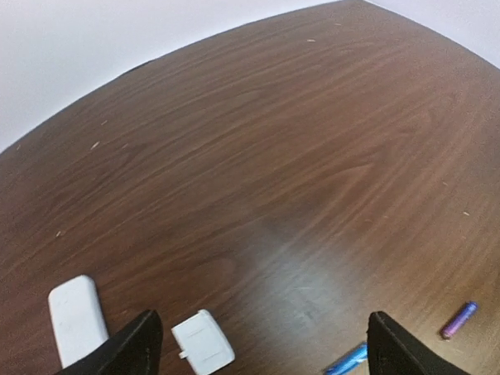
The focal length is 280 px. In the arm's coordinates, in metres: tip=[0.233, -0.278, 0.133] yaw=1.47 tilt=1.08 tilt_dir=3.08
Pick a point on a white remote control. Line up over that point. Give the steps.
White remote control: pixel (75, 319)
Going straight down, the gripper lands at: (274, 349)
Error right in the picture ≈ -0.177 m
Error up in the picture ≈ 0.005 m
Picture right, in the arm's axes = (cos(yaw), sin(yaw)) = (cos(1.47), sin(1.47)) = (0.101, 0.995)
Picture up, in the arm's axes = (-sin(yaw), cos(yaw)) = (-0.995, 0.101)
Move = error right × picture right + error up × picture up = -0.177 × (0.101, 0.995) + 0.005 × (-0.995, 0.101) = (-0.023, -0.176) m
Target = tip + move = (0.233, -0.278) + (-0.023, -0.176) = (0.210, -0.454) m
Length of the move = √((-0.023)² + (-0.176)²) = 0.177 m
Already lined up (within 0.02 m)? 0.177 ≥ 0.02, so no
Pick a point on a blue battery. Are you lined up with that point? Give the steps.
Blue battery: pixel (347, 360)
Going straight down, the gripper lands at: (274, 349)
Error right in the picture ≈ 0.057 m
Error up in the picture ≈ -0.012 m
Picture right, in the arm's axes = (cos(yaw), sin(yaw)) = (cos(1.47), sin(1.47)) = (0.101, 0.995)
Picture up, in the arm's axes = (-sin(yaw), cos(yaw)) = (-0.995, 0.101)
Move = error right × picture right + error up × picture up = 0.057 × (0.101, 0.995) + (-0.012) × (-0.995, 0.101) = (0.018, 0.056) m
Target = tip + move = (0.233, -0.278) + (0.018, 0.056) = (0.251, -0.222) m
Length of the move = √(0.018² + 0.056²) = 0.059 m
Lined up (within 0.02 m)? 0.059 ≥ 0.02, so no
